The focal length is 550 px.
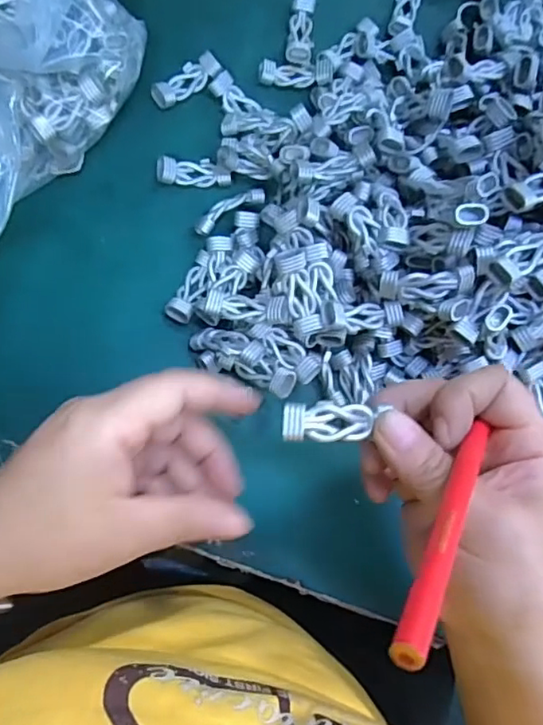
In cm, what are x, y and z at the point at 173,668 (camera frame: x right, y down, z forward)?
(-3.9, 12.3, 21.3)

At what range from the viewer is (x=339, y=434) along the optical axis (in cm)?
22.6

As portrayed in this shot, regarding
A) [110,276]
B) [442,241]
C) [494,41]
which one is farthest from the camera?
[494,41]

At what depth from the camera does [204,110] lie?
347 mm

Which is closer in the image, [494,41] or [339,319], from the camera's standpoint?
[339,319]

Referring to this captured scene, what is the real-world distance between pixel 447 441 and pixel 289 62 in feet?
0.86

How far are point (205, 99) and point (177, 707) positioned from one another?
325mm

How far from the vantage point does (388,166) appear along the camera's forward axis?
319mm

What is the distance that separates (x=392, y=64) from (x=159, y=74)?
148mm

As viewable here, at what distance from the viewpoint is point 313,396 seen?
32.7 cm

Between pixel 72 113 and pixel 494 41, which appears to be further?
pixel 494 41

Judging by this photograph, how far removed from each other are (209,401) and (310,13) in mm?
278

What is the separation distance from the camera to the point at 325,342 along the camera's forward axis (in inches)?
12.24

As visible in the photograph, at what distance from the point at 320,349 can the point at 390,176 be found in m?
0.10

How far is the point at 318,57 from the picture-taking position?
360 mm

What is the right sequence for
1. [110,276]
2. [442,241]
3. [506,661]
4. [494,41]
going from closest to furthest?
[506,661] < [442,241] < [110,276] < [494,41]

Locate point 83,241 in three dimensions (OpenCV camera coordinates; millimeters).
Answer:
(-111, -70, 319)

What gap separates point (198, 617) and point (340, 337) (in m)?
0.18

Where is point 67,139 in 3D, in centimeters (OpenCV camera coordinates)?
(-11.6, -12.5, 31.0)

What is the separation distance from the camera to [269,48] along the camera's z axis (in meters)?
0.36

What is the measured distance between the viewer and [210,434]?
0.25 metres

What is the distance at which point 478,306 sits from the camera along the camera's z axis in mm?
298

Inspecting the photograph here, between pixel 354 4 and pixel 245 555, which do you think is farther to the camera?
pixel 354 4
